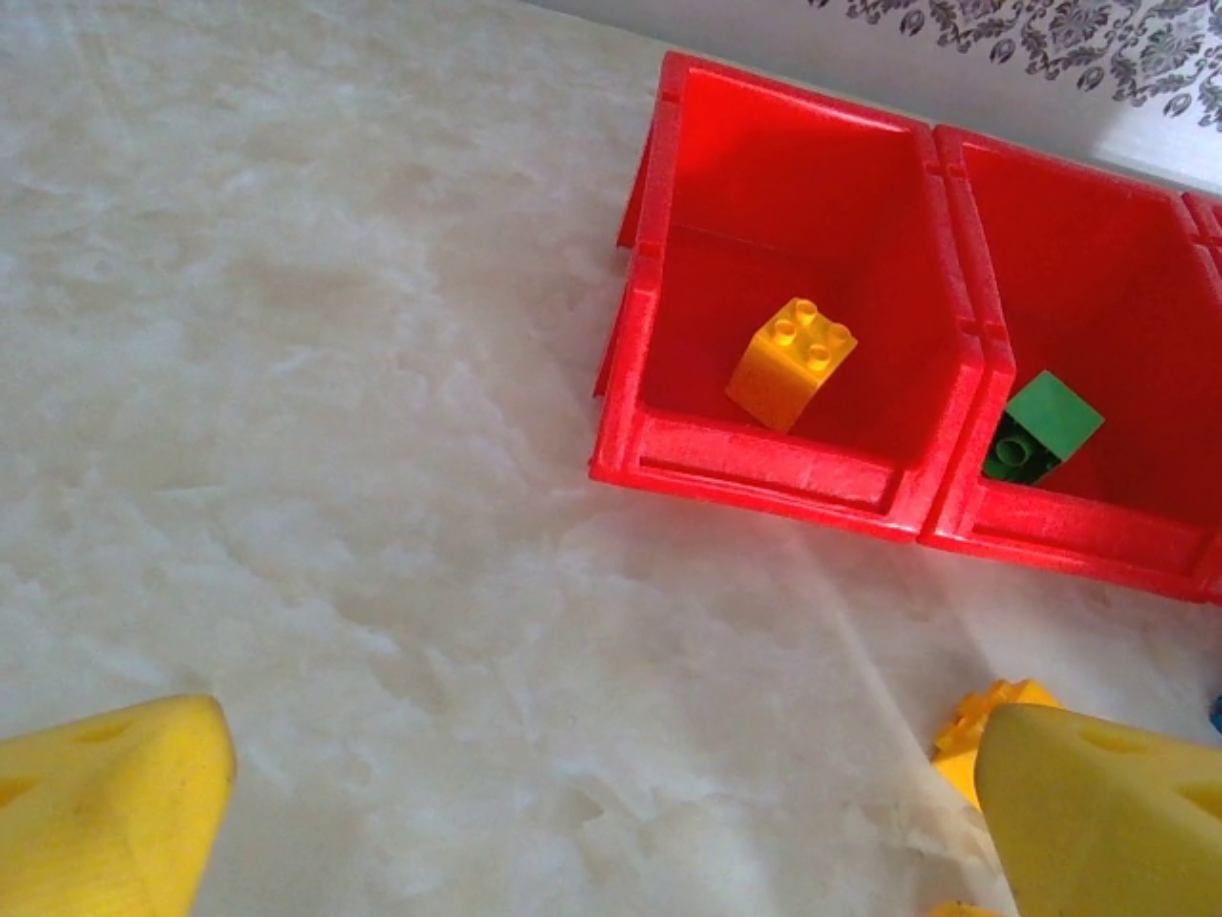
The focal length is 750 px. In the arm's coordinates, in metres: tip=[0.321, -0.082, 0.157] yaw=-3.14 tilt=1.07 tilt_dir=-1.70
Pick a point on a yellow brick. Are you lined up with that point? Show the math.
Yellow brick: pixel (957, 746)
Where the gripper would land, going straight down: (479, 865)
Gap right in the image: about 0.151 m
Gap up in the image: about 0.038 m
Image right, in the arm's axes = (cos(yaw), sin(yaw)) = (cos(-3.14), sin(-3.14)) = (-1.000, -0.002)
Image up, in the arm's axes = (-sin(yaw), cos(yaw)) = (0.002, -1.000)
Move = gap right * image right + gap up * image up = 0.151 * (-1.000, -0.002) + 0.038 * (0.002, -1.000) = (-0.151, -0.038) m
Target = tip + move = (0.321, -0.082) + (-0.151, -0.038) = (0.170, -0.120) m
Distance to move = sqrt((-0.151)^2 + (-0.038)^2) = 0.156 m
Lined up (within 0.02 m)? 0.156 >= 0.02, so no
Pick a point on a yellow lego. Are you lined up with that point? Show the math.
Yellow lego: pixel (799, 348)
Where the gripper would land, going straight down: (479, 865)
Gap right in the image: about 0.099 m
Gap up in the image: about 0.174 m
Image right, in the arm's axes = (cos(yaw), sin(yaw)) = (cos(-3.14), sin(-3.14)) = (-1.000, -0.002)
Image up, in the arm's axes = (-sin(yaw), cos(yaw)) = (0.002, -1.000)
Move = gap right * image right + gap up * image up = 0.099 * (-1.000, -0.002) + 0.174 * (0.002, -1.000) = (-0.099, -0.174) m
Target = tip + move = (0.321, -0.082) + (-0.099, -0.174) = (0.222, -0.256) m
Distance to move = sqrt((-0.099)^2 + (-0.174)^2) = 0.200 m
Lined up (within 0.02 m)? 0.200 >= 0.02, so no
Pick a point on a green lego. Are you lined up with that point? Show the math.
Green lego: pixel (1045, 425)
Where the gripper would land, going straight down: (479, 865)
Gap right in the image: about 0.206 m
Gap up in the image: about 0.160 m
Image right, in the arm's axes = (cos(yaw), sin(yaw)) = (cos(-3.14), sin(-3.14)) = (-1.000, -0.002)
Image up, in the arm's axes = (-sin(yaw), cos(yaw)) = (0.002, -1.000)
Move = gap right * image right + gap up * image up = 0.206 * (-1.000, -0.002) + 0.160 * (0.002, -1.000) = (-0.206, -0.160) m
Target = tip + move = (0.321, -0.082) + (-0.206, -0.160) = (0.115, -0.242) m
Distance to move = sqrt((-0.206)^2 + (-0.160)^2) = 0.261 m
Lined up (within 0.02 m)? 0.261 >= 0.02, so no
